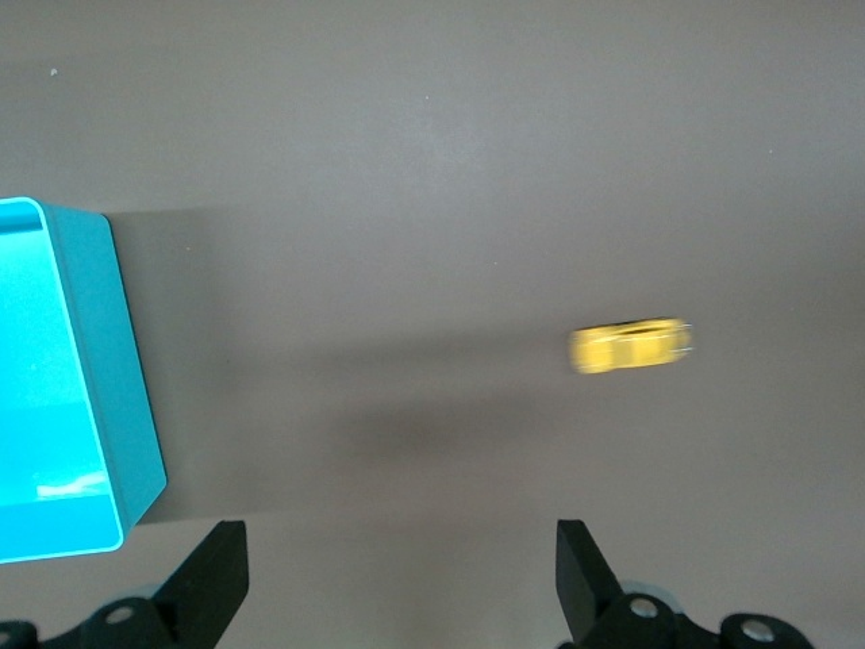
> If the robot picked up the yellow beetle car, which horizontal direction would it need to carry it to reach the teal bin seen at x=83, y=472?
Left.
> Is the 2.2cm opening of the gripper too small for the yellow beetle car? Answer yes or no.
Yes.
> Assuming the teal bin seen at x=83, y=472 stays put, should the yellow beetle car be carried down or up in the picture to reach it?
Down.
